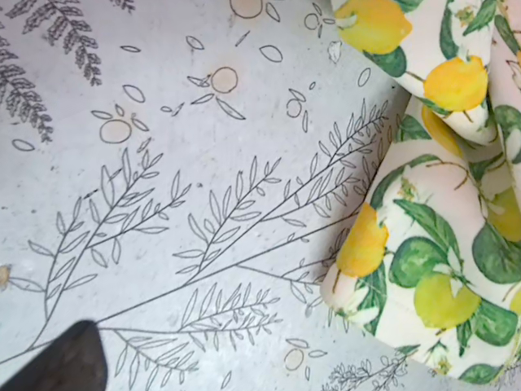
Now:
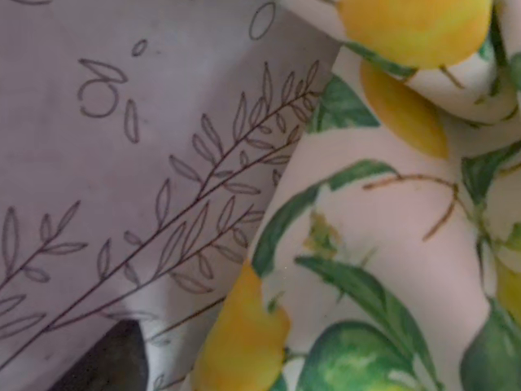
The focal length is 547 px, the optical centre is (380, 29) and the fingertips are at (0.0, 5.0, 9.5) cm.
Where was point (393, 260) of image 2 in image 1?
[440, 200]
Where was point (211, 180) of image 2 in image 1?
[335, 156]
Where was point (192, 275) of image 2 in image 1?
[322, 206]
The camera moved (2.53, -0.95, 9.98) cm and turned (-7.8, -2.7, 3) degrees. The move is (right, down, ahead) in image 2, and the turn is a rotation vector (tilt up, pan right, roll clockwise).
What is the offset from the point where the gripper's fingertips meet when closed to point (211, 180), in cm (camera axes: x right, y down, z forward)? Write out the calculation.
In image 1: (335, 156)
Lens distortion: small
Without the rotation = (335, 156) rotated by (7.8, 2.7, -3) degrees = (366, 81)
Disparity in x = 366 - 211 = 155 px
Pixels from centre = 366 - 380 = -14 px
Depth = (focal length * move right - pixels from centre * move ahead) / disparity = (547 * 2.53 - (-14) * 9.98) / 155 = (1383.91 - (-139.72)) / 155 = 1523.63 / 155 = 9.8 cm
Right of the camera ≈ -3.0 cm
Down from the camera ≈ 2.5 cm
From the fingertips = (right, down, depth) - fingertips = (-3.0, 2.5, 9.8) - (0.0, 5.0, 9.5) = (-3.0, -2.5, 0.3) cm
Between the fingers? no
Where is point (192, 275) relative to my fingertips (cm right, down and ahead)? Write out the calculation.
In image 1: (322, 206)
Lens distortion: small
Without the rotation = (322, 206) rotated by (7.8, 2.7, -3) degrees = (357, 128)
Disparity in x = 357 - 192 = 165 px
Pixels from centre = 357 - 380 = -23 px
Depth = (focal length * move right - pixels from centre * move ahead) / disparity = (547 * 2.53 - (-23) * 9.98) / 165 = (1383.91 - (-229.54)) / 165 = 1613.45 / 165 = 9.8 cm
Right of the camera ≈ -3.3 cm
Down from the camera ≈ 4.1 cm
From the fingertips = (right, down, depth) - fingertips = (-3.3, 4.1, 9.8) - (0.0, 5.0, 9.5) = (-3.3, -0.9, 0.3) cm
Between the fingers? maybe
